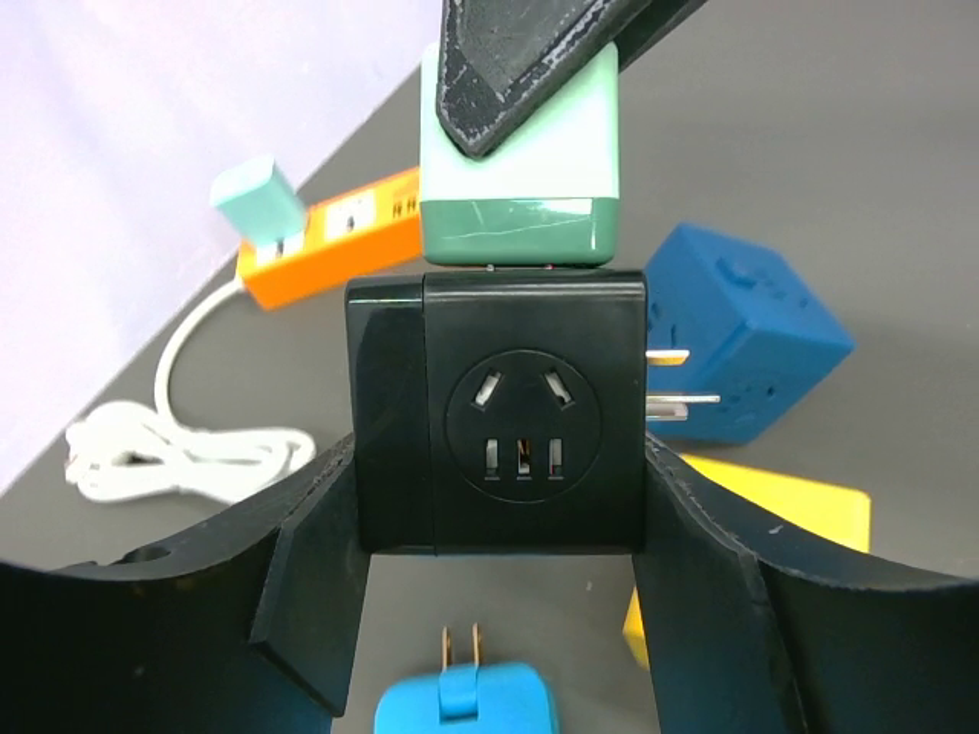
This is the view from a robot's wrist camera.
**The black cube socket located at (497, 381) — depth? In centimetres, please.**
Depth: 12cm.

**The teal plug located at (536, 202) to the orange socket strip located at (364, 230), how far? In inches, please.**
Around 11in, point to point.

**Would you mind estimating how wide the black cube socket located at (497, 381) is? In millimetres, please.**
57mm

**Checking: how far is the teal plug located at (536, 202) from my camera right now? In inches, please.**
Maybe 5in.

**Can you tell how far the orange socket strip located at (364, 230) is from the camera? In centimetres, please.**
Its depth is about 37cm.

